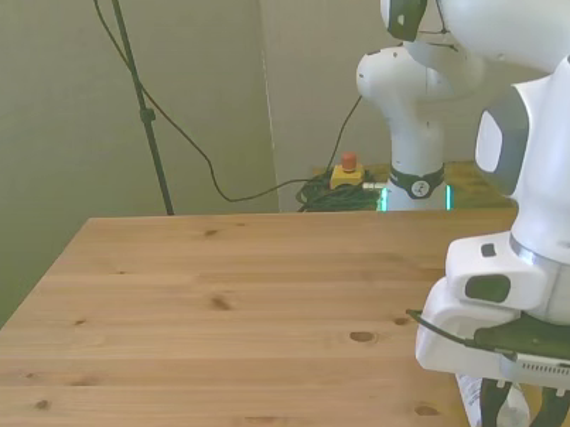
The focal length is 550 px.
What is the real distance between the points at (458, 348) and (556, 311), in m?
0.087
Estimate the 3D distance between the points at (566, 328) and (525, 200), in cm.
10.2
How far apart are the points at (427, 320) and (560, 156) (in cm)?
16.0
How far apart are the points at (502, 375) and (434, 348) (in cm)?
6.2
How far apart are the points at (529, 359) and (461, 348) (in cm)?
5.5
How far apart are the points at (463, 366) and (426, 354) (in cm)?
3.3
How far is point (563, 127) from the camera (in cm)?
35.8
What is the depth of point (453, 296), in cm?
41.8
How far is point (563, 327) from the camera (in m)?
0.416
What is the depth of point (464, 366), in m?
0.460
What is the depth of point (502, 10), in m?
0.559
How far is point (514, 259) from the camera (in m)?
0.412
